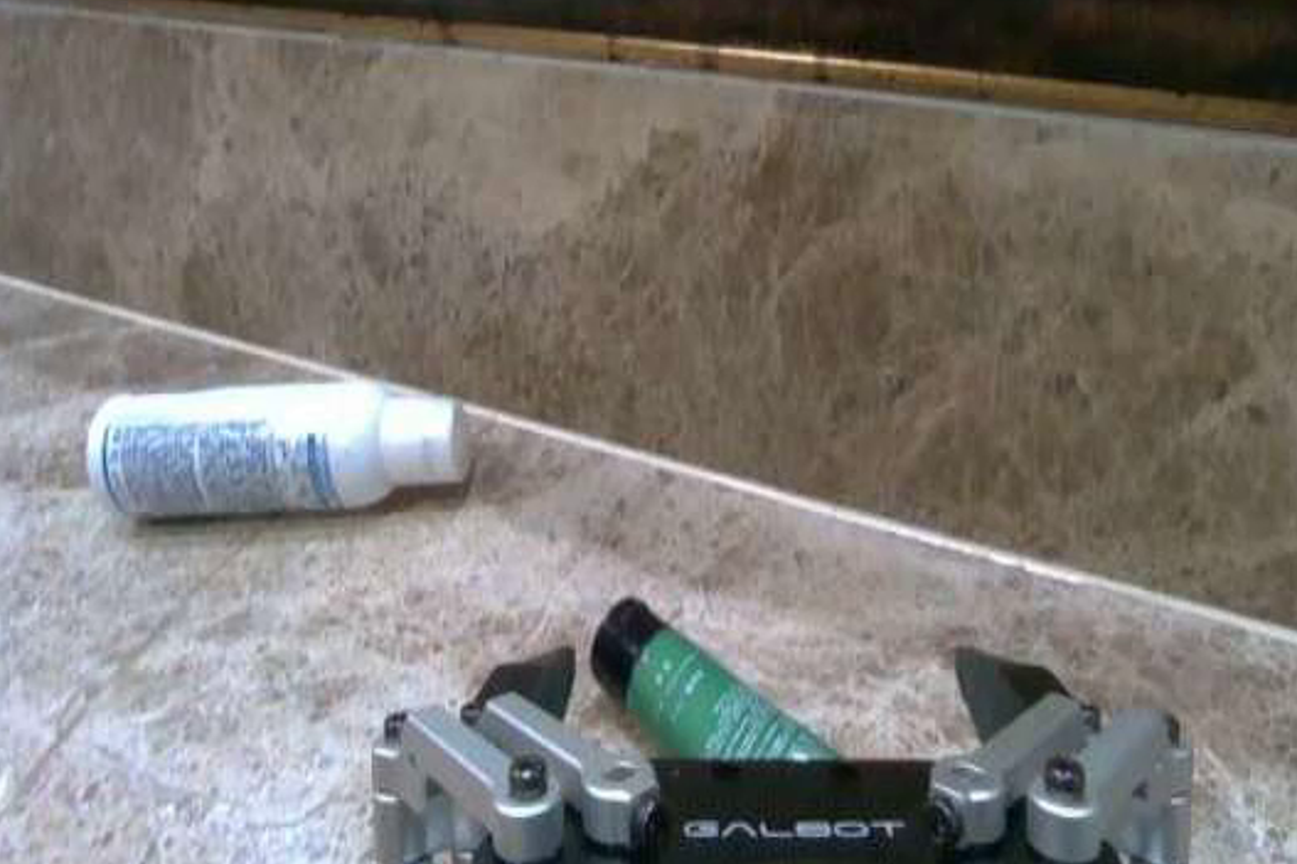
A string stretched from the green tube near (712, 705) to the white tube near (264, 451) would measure 19.4 cm.
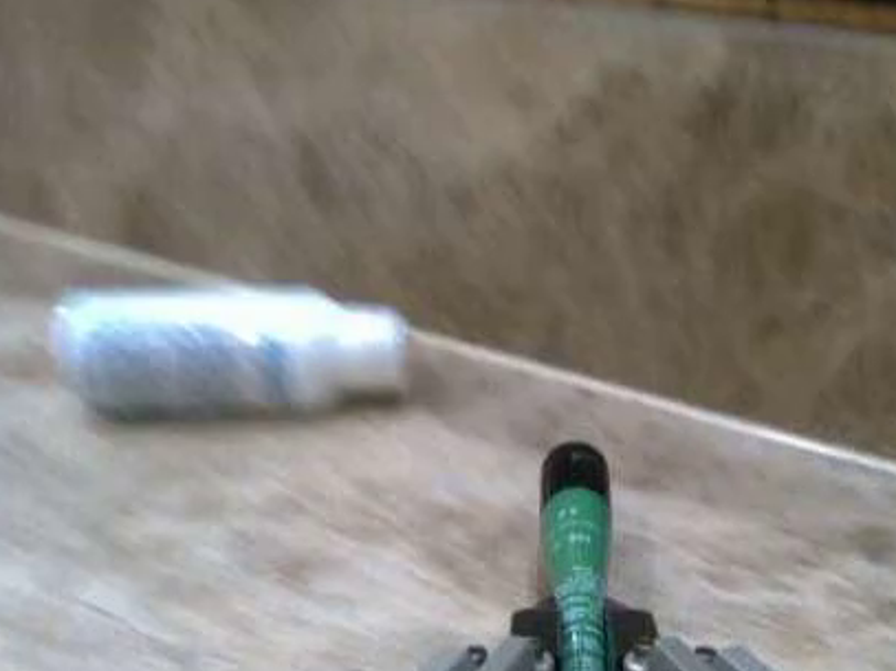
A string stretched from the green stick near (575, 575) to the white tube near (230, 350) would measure 17.0 cm.
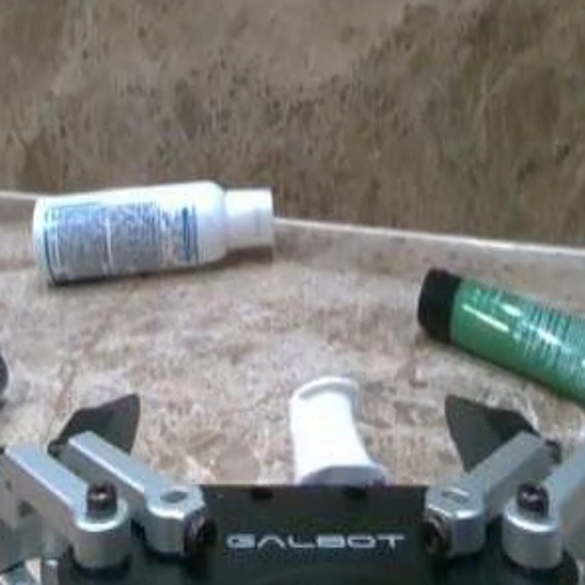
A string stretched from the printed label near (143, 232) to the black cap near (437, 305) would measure 16.5 cm.
